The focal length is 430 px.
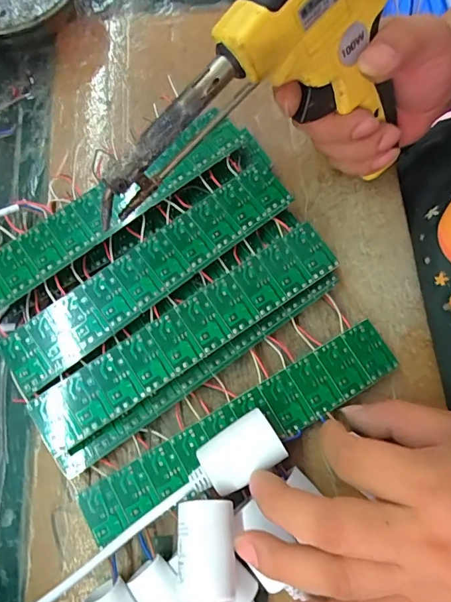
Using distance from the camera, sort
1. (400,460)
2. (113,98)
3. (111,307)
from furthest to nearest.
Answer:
(113,98) > (111,307) > (400,460)

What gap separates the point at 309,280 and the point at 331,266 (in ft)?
0.056

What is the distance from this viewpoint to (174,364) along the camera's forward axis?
0.256 metres

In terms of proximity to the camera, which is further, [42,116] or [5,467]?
[42,116]

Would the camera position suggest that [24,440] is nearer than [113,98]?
Yes

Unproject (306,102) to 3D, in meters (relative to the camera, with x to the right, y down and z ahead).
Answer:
(0.046, -0.112, 0.245)

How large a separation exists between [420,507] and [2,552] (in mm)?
237

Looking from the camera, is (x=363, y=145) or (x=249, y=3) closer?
(x=249, y=3)

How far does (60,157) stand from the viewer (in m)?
0.334

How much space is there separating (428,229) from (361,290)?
58mm

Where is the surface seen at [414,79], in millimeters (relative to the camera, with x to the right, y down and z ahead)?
(111, -130, 254)

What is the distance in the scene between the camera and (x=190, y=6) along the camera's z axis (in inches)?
14.98

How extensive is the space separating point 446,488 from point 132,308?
0.188m

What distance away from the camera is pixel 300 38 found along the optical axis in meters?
0.209

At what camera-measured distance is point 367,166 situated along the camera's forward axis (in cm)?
28.7

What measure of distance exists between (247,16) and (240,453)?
21.4 cm

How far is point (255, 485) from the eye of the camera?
219 millimetres

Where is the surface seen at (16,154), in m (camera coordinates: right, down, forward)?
(-0.163, -0.115, 0.341)

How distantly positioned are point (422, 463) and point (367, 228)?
0.171 metres

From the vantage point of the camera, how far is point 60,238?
281mm

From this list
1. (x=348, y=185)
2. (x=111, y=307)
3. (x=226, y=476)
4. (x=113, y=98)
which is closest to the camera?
(x=226, y=476)

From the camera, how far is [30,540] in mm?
257

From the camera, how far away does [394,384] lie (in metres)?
0.274
